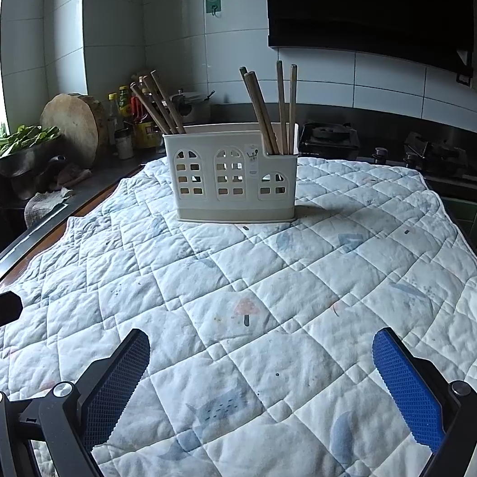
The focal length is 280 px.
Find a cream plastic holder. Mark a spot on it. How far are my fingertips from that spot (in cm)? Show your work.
Where the fingertips would meet: at (260, 330), depth: about 12.9 cm
Cream plastic holder: at (226, 178), depth: about 39.3 cm
Forward = object depth - fingertip depth = 39.3 - 12.9 = 26.4 cm
Right of the fingertips: about -4.8 cm
Down from the fingertips: about -14.4 cm
Straight-line distance = sqrt(forward^2 + right^2 + down^2) = sqrt(26.4^2 + (-4.8)^2 + (-14.4)^2) = 30.5 cm
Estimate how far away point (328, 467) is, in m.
0.15
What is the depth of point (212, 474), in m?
0.15
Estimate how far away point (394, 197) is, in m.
0.51
